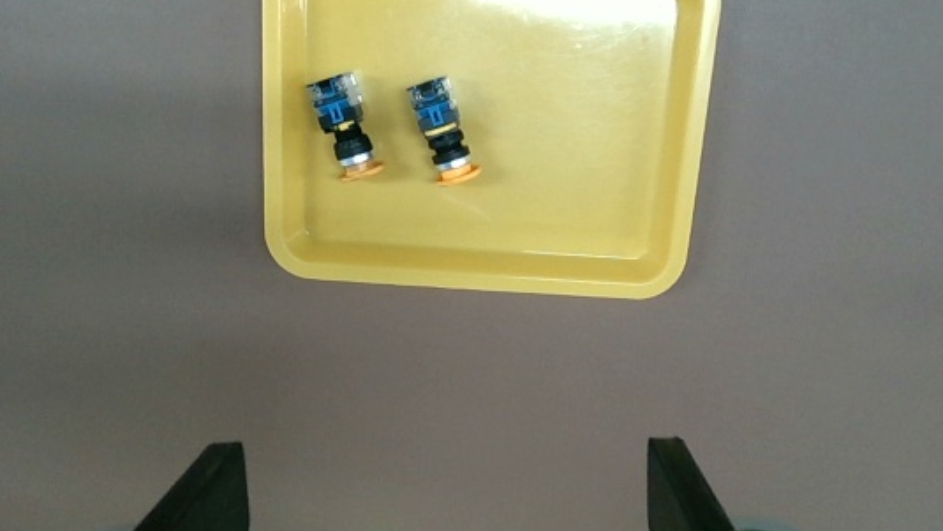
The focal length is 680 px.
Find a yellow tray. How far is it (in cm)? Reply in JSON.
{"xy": [577, 50], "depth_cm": 52.5}
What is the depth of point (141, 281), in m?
0.572
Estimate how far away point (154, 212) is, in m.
0.559
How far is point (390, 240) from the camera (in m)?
0.563
